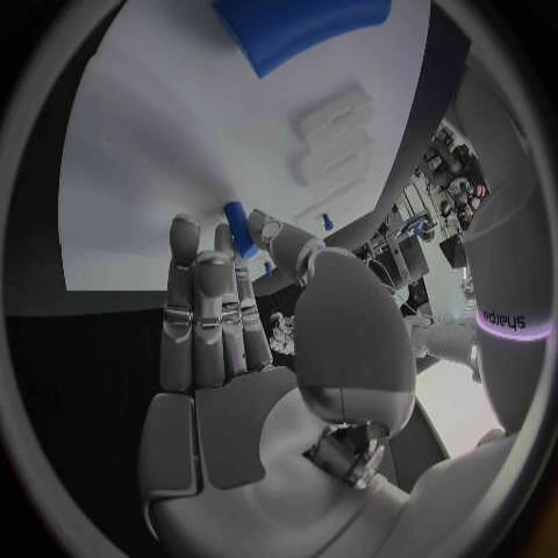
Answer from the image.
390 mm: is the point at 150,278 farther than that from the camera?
No
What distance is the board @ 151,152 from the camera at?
The camera is 62 mm from the board @ 151,152.
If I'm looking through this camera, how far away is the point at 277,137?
Roughly 94 mm from the viewpoint.
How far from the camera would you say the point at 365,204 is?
Roughly 255 mm from the viewpoint.
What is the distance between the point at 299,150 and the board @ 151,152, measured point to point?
Just about 106 mm.
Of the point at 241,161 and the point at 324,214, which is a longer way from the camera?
The point at 324,214, by depth.
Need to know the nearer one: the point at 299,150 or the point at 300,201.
The closer one is the point at 299,150.
